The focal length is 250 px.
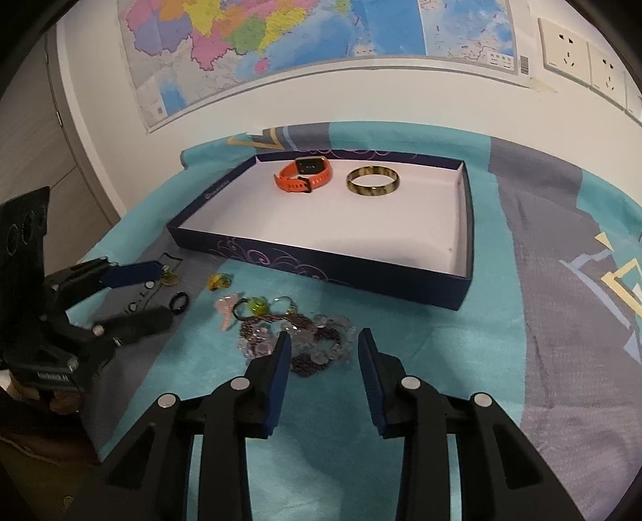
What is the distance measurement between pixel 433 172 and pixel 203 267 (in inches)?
10.62

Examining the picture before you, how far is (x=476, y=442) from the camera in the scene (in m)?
0.050

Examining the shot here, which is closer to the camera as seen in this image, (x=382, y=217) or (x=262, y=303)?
(x=262, y=303)

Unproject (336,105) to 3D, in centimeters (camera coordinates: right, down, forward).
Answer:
(2.3, -27.7, 32.6)

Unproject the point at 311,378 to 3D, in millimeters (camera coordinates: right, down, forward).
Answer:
(-6, 58, 133)

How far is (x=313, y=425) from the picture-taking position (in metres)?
0.114

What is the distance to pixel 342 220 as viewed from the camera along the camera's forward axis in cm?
22.5

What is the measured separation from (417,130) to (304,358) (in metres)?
0.338

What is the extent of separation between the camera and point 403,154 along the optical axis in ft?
0.819

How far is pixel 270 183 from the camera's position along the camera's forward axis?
311 mm

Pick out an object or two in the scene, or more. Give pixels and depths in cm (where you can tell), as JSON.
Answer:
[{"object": "map", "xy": [280, 31]}, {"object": "pink clip", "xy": [226, 310], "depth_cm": 17.7}, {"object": "green bead ring", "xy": [257, 305]}, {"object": "orange watch", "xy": [304, 176]}, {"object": "dark blue box", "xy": [321, 268], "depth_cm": 16.8}, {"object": "marbled bangle", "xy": [372, 192]}]

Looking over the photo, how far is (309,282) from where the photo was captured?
183 millimetres

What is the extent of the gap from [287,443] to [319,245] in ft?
0.502

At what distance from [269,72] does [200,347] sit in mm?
438

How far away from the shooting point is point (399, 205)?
0.226 metres

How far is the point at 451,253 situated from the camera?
0.174m

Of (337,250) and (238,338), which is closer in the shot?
(238,338)

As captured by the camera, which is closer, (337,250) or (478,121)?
(337,250)
